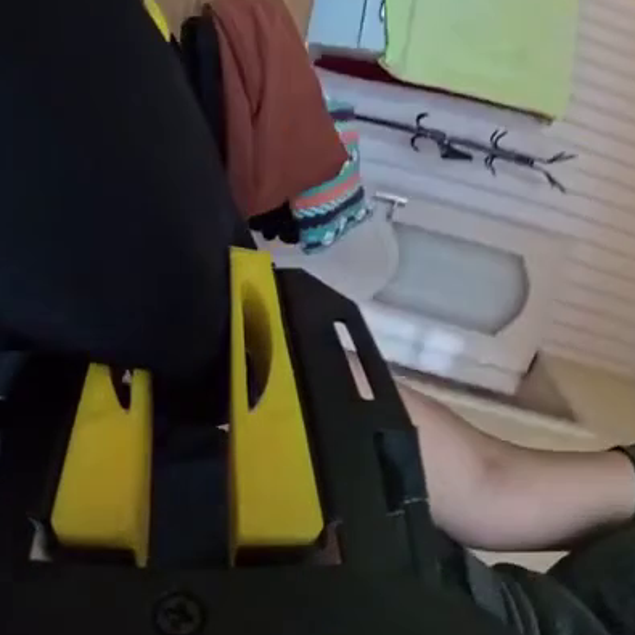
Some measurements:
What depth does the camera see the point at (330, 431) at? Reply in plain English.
Roughly 0.084 m.
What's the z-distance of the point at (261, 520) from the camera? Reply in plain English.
0.069 m from the camera.
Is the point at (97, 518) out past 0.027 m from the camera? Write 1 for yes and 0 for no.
1
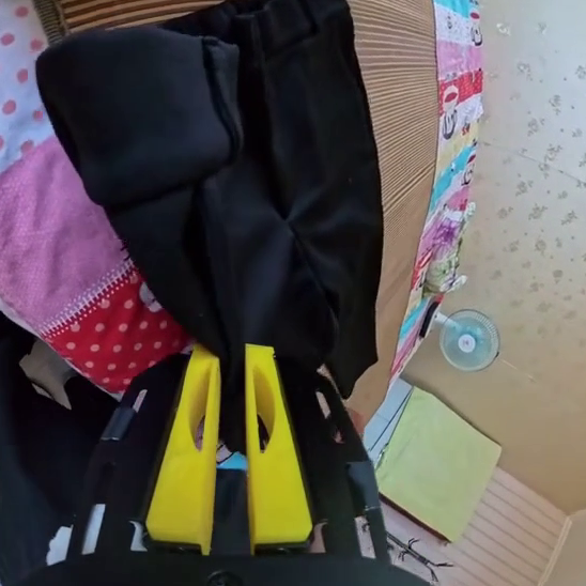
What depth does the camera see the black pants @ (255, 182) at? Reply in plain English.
Roughly 0.299 m.
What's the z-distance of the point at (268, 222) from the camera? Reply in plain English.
0.326 m from the camera.
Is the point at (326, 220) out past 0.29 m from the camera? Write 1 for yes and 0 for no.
1
